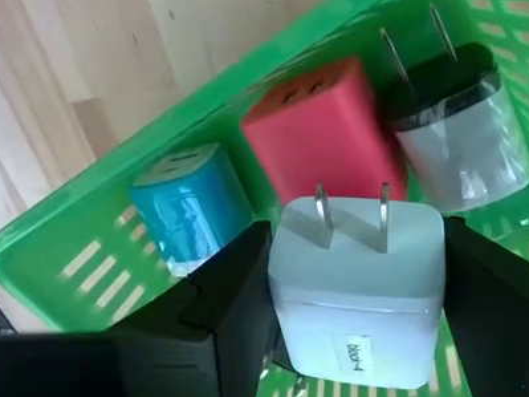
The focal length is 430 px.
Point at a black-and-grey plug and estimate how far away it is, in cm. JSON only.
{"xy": [463, 134], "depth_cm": 10.2}
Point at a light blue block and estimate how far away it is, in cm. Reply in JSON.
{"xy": [182, 205], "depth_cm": 12.3}
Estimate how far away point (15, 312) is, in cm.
22.2
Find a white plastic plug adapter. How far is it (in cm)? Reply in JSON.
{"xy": [355, 292], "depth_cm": 8.6}
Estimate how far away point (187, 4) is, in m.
0.132
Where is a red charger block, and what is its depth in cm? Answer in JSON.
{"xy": [322, 134], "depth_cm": 10.4}
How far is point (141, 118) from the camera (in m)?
0.154
